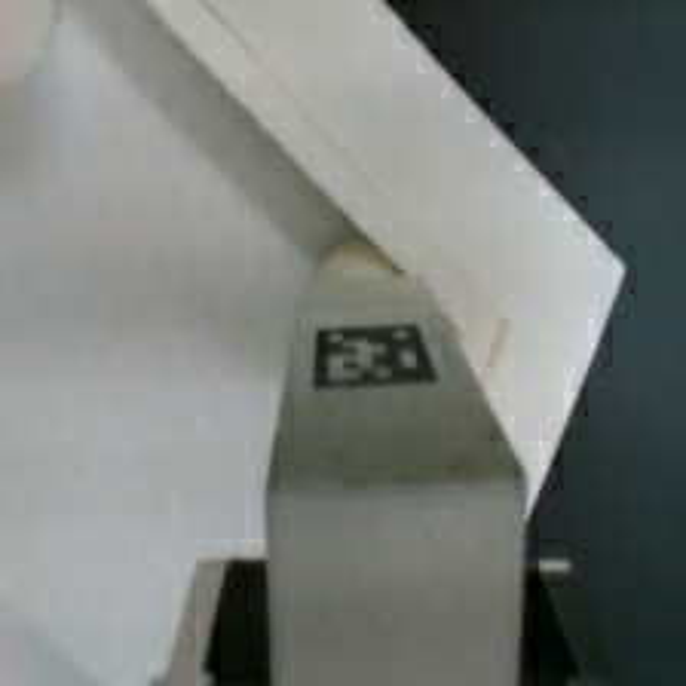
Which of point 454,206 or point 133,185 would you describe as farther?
point 133,185

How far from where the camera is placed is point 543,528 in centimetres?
16.0

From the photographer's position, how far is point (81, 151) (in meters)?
0.144

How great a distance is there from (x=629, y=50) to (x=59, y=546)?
0.198 meters

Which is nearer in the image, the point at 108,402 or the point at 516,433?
the point at 516,433

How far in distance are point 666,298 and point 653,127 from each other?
0.030 meters

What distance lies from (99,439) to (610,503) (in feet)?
0.547

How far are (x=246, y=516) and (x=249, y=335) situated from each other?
35mm

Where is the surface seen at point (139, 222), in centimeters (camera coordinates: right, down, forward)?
(-6.3, -2.0, 14.7)

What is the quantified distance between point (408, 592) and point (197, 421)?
0.110 meters

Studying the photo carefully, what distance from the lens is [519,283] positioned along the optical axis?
0.394 ft

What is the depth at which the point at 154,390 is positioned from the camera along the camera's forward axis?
0.507ft

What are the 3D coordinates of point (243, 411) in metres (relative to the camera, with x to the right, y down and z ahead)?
(-0.034, 0.013, 0.155)

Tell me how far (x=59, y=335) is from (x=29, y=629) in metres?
0.063

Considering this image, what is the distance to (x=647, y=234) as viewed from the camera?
0.146 meters

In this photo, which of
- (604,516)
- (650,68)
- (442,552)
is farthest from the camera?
(604,516)

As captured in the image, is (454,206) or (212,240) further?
(212,240)

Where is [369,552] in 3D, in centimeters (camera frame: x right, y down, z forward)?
(0.3, 1.5, 6.0)

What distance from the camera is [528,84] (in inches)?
5.52

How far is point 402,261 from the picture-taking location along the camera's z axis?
120mm

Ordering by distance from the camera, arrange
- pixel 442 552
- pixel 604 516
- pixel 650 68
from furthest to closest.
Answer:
pixel 604 516
pixel 650 68
pixel 442 552

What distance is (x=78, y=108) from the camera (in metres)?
0.142

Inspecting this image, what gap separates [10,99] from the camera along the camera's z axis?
0.141 meters
